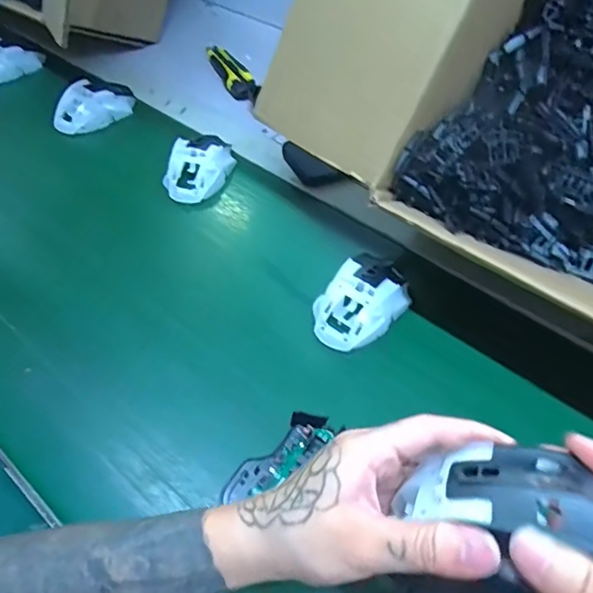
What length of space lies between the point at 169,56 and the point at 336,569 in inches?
31.18

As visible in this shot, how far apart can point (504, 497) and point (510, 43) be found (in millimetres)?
361

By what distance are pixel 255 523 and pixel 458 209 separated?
0.280m

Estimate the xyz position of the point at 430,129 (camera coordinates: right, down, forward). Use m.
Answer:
(0.104, -0.131, 0.407)

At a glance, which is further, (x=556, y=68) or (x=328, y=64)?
(x=328, y=64)

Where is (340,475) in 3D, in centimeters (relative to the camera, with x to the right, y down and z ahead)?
(2.2, 8.8, 24.5)

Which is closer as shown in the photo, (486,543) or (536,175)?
(486,543)

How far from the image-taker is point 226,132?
2.125 ft

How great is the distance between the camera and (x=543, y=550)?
203 millimetres

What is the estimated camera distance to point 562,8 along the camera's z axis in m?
0.427

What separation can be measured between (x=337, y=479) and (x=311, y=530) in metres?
0.027

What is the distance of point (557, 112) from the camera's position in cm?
42.6

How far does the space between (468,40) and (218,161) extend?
287 mm

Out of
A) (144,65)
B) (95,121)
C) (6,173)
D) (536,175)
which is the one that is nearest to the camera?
(536,175)

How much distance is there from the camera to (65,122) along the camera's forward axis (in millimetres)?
631

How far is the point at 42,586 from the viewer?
0.247 metres

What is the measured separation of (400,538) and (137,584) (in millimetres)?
138

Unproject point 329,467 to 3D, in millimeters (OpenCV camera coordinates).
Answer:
(16, 86, 249)

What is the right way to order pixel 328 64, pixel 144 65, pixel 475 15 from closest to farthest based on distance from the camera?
pixel 475 15
pixel 328 64
pixel 144 65

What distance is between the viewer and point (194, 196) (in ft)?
1.824

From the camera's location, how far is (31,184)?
1.145 meters

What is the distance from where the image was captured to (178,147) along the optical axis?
57.0 centimetres

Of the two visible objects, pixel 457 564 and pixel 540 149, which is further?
pixel 540 149
